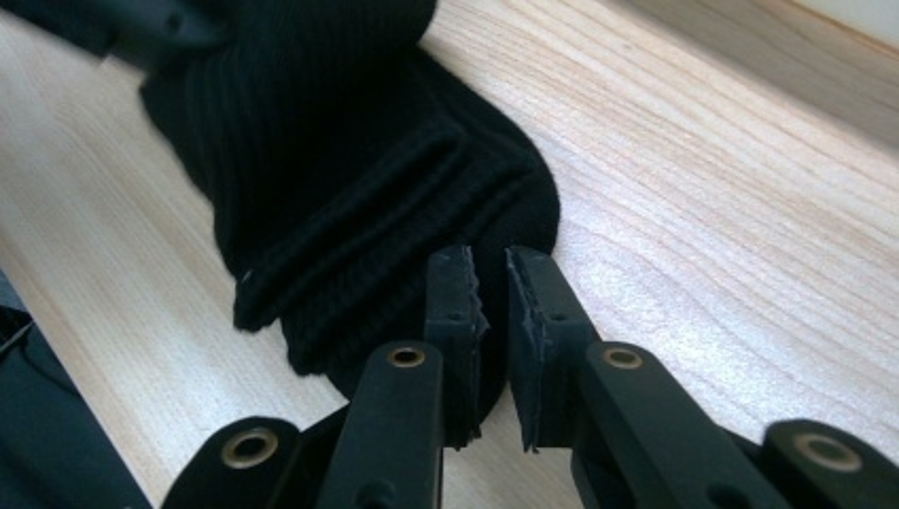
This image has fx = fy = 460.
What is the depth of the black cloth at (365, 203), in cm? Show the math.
True size ≈ 7.6 cm
Opposite edges: (226, 262), (525, 137)
Size in the image = √((525 - 226)² + (262 - 137)²) = 324 px
Distance from the camera = focal length × true size / size in the image = 460 × 7.6 / 324 = 10.8 cm
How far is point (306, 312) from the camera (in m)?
0.103
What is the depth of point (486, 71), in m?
0.142
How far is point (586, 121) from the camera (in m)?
0.130
